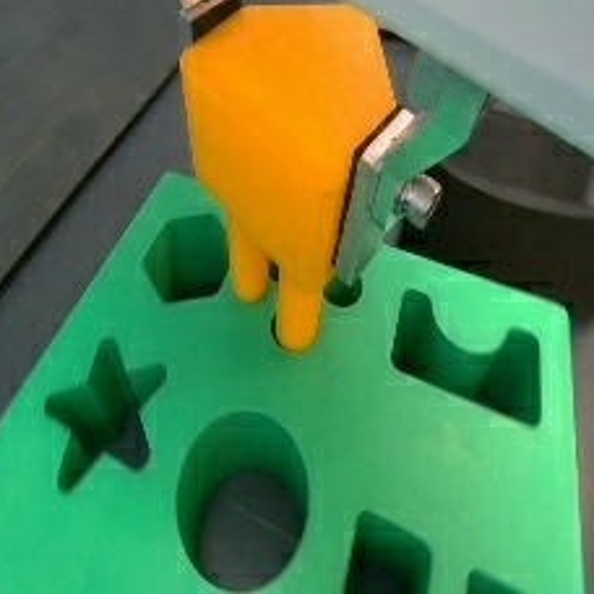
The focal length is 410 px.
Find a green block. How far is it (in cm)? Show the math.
Position in the image: (425, 433)
Edge pixels: (24, 385), (569, 385)
Span in pixels = 569 − 24 = 545 px
True span ≈ 24.5 cm
Depth = focal length × true span / span in pixels = 410 × 24.5 / 545 = 18.4 cm
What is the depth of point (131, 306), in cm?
21.1
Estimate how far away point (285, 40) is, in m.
0.137
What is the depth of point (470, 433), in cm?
16.6
